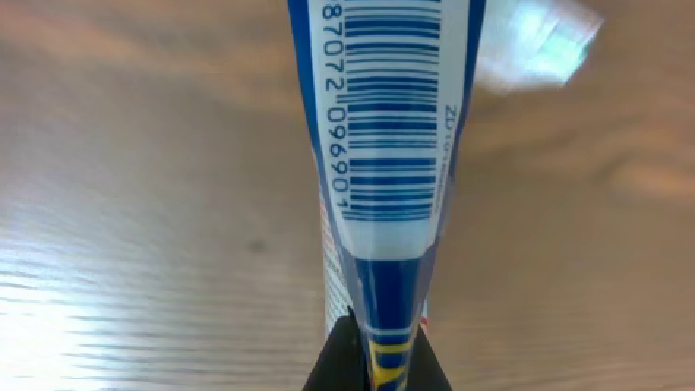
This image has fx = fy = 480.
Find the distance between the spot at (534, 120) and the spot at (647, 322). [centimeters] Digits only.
15.5

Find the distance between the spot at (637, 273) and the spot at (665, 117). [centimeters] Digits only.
9.9

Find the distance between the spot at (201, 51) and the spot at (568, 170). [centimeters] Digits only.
20.7

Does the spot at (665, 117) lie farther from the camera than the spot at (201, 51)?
Yes

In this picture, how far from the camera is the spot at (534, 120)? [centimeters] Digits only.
25.8

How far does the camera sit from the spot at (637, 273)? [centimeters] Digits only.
28.7

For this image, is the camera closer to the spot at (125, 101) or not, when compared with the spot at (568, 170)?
Yes

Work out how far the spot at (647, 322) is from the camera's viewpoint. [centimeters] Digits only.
29.3

